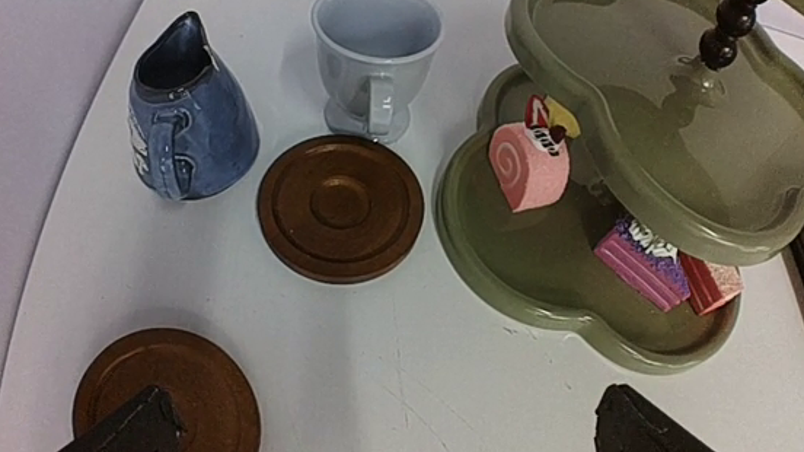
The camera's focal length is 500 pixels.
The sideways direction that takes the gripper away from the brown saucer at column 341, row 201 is right.
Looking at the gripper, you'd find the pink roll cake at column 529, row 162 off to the right in this shot.
